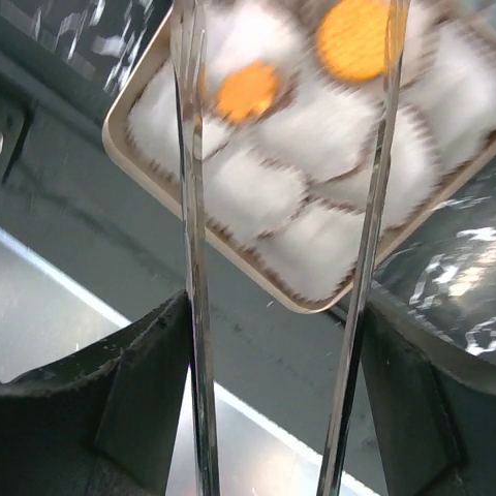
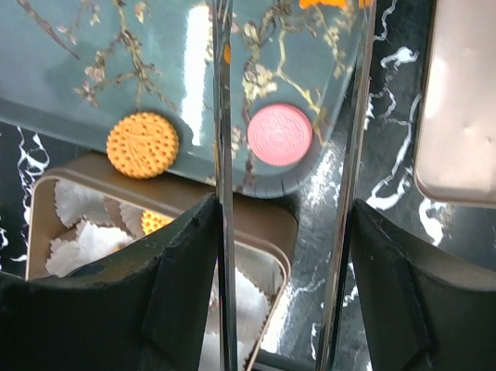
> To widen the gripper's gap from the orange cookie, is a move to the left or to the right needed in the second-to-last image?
Left
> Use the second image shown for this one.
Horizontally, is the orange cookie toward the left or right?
Left
